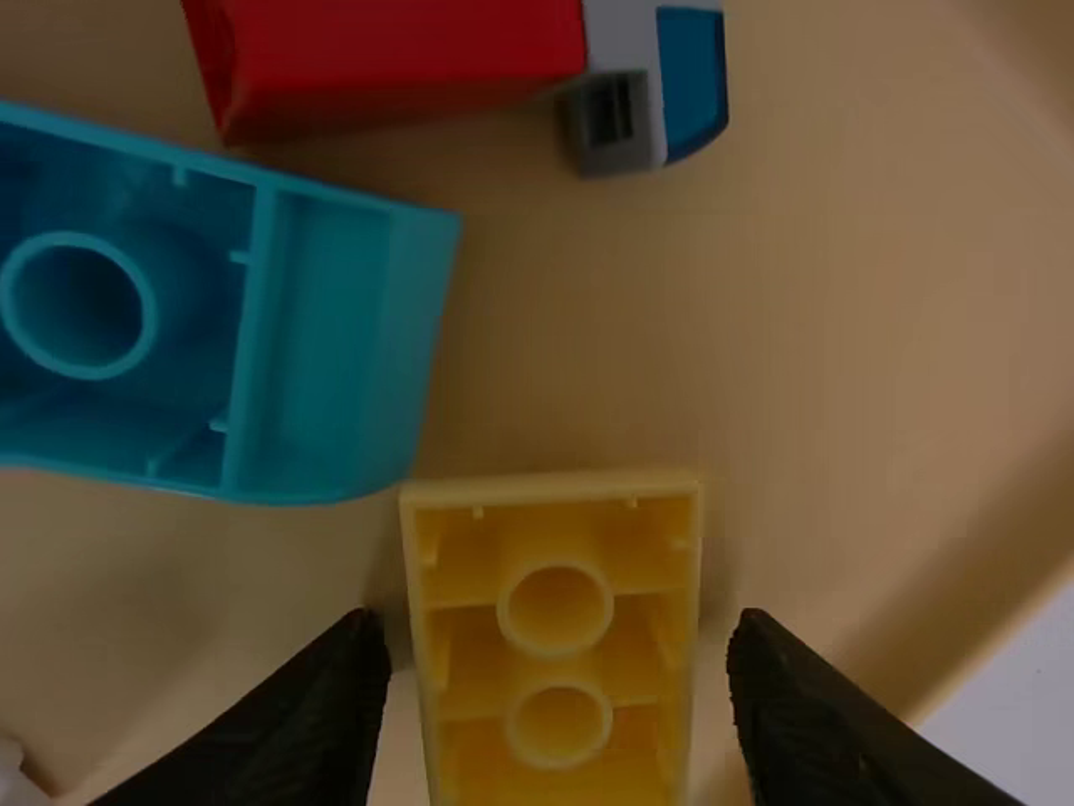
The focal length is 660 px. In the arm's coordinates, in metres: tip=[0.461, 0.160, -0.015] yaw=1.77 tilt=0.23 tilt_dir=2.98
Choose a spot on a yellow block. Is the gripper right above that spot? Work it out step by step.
Yellow block: at (557, 655)
Where the gripper would land: (554, 647)
Error right in the image ≈ -0.001 m
Error up in the image ≈ 0.010 m
Image right, in the arm's axes = (cos(yaw), sin(yaw)) = (cos(1.77), sin(1.77)) = (-0.198, 0.980)
Image up, in the arm's axes = (-sin(yaw), cos(yaw)) = (-0.980, -0.198)
Move = error right × image right + error up × image up = -0.001 × (-0.198, 0.980) + 0.010 × (-0.980, -0.198) = (-0.010, -0.003) m
New position = tip + move = (0.461, 0.160) + (-0.010, -0.003) = (0.451, 0.157) m
Distance to move = √((-0.010)² + (-0.003)²) = 0.010 m
Lined up (within 0.02 m)? 0.010 < 0.02, so yes
